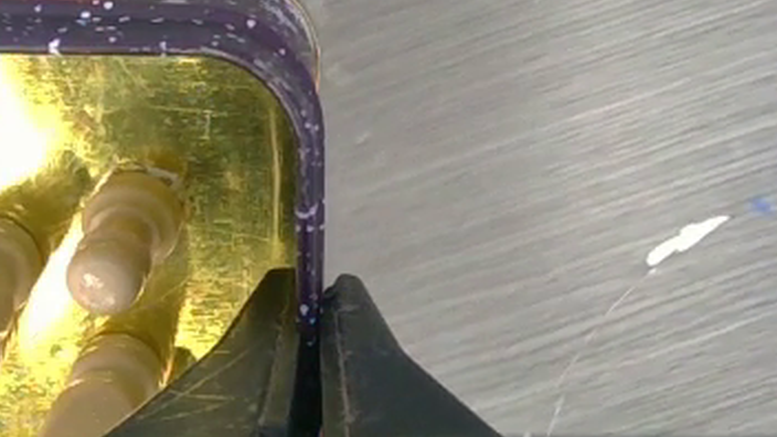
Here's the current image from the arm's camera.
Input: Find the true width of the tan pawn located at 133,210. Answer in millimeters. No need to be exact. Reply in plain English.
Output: A grasp on the tan pawn located at 133,210 requires a jaw opening of about 14 mm.
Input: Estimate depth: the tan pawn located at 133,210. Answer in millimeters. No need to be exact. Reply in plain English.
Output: The camera's distance to the tan pawn located at 133,210 comes out to 156 mm.
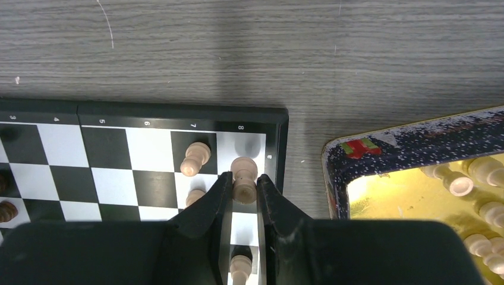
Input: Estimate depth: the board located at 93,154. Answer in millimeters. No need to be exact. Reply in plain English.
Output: The camera's distance to the board located at 93,154 comes out to 184 mm.
